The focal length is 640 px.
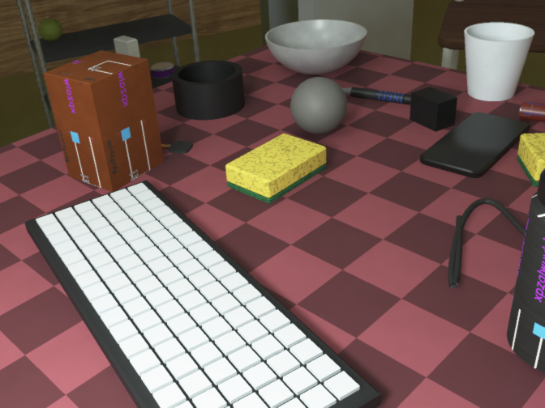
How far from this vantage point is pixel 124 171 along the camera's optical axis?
0.678m

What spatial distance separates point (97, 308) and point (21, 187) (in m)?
0.271

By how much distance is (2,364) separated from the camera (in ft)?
1.515

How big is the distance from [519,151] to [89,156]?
449 mm

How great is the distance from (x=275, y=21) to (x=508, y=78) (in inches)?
79.92

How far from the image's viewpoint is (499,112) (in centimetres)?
79.2

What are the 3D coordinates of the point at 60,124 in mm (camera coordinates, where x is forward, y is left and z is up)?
(670, 225, 85)

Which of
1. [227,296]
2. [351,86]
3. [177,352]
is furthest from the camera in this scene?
[351,86]

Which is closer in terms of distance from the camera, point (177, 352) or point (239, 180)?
point (177, 352)

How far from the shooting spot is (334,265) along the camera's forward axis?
54.5 centimetres

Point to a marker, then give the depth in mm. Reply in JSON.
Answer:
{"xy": [378, 95], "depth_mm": 836}

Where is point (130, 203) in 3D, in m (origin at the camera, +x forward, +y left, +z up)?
(0.618, 0.138, 0.000)

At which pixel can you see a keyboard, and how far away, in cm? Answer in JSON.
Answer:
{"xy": [186, 312], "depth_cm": 48.1}

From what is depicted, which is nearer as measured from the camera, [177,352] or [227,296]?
[177,352]

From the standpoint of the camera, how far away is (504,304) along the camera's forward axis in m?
0.492

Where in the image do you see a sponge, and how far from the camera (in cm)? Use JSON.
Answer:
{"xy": [276, 167], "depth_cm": 64.3}

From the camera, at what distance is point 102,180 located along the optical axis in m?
0.673

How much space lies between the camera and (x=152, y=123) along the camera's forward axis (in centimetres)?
69.5

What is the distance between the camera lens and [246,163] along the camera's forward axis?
65.6 centimetres

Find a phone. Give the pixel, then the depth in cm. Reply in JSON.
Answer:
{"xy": [474, 144], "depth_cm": 70.4}

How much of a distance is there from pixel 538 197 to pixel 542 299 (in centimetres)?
6.5
